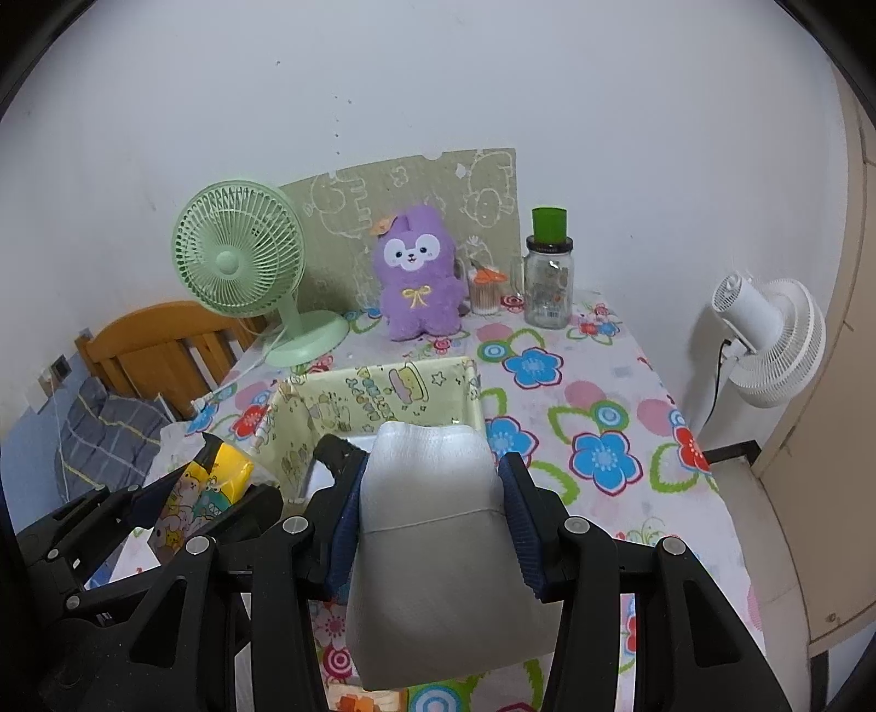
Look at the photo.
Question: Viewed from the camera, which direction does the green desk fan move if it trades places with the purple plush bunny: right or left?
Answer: Right

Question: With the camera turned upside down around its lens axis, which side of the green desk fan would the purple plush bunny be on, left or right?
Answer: Left

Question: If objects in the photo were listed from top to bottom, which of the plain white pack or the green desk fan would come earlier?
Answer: The green desk fan

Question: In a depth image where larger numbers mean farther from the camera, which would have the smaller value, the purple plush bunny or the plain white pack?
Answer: The plain white pack

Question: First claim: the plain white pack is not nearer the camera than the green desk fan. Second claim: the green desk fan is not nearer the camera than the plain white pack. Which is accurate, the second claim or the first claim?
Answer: The second claim

